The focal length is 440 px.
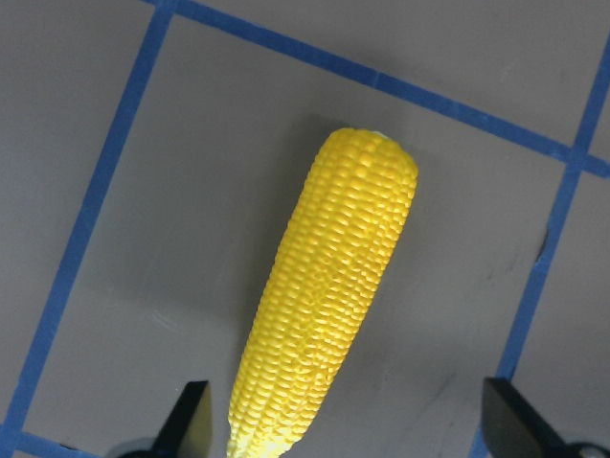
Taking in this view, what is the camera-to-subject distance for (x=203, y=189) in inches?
9.04

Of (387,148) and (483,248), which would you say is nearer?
(387,148)

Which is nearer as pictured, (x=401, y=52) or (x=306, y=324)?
(x=306, y=324)

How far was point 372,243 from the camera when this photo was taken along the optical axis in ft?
0.629

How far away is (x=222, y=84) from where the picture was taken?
0.230 metres

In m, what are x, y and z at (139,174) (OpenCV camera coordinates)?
(-0.085, -0.028, 0.228)

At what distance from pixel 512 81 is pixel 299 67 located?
11.7 cm

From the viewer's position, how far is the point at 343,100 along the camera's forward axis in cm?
23.4

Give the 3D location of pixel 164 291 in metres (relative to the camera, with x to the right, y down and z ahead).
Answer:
(-0.072, 0.032, 0.228)

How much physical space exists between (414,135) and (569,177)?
0.090 m

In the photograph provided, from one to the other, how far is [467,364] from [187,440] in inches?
6.67

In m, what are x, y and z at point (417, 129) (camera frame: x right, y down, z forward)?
(0.061, -0.053, 0.237)

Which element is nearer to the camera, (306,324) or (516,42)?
(306,324)

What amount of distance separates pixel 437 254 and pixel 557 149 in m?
0.089

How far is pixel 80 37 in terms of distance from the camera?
0.226 meters

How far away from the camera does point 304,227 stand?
7.71 inches

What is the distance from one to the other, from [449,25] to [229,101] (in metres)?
0.125

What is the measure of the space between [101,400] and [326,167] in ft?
0.538

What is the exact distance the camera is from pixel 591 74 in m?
0.242

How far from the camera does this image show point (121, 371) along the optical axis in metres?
0.227

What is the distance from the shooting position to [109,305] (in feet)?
0.744
